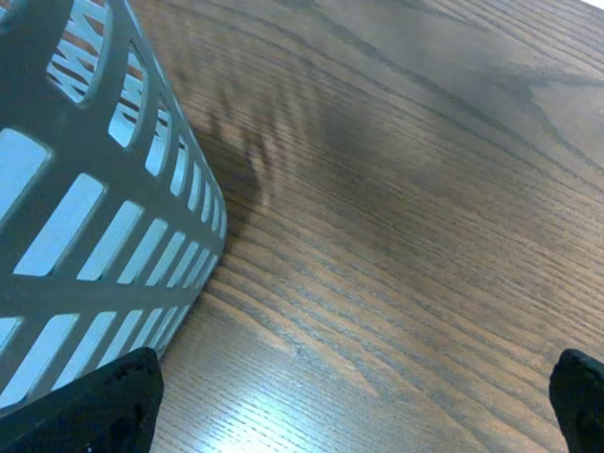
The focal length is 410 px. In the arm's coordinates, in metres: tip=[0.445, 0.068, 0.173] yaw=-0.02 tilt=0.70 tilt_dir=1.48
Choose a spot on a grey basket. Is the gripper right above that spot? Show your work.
Grey basket: pixel (88, 213)
Spot straight below the gripper: (337, 345)
Offset right in the image ≈ -0.065 m
Offset up in the image ≈ 0.037 m
Image right, in the arm's axes = (cos(yaw), sin(yaw)) = (cos(-0.02), sin(-0.02)) = (1.000, -0.020)
Image up, in the arm's axes = (-sin(yaw), cos(yaw)) = (0.020, 1.000)
Move = offset right × image right + offset up × image up = -0.065 × (1.000, -0.020) + 0.037 × (0.020, 1.000) = (-0.064, 0.038) m
New position = tip + move = (0.445, 0.068) + (-0.064, 0.038) = (0.381, 0.106) m
Distance to move = √((-0.064)² + 0.038²) = 0.074 m
Lined up (within 0.02 m)? 0.074 ≥ 0.02, so no
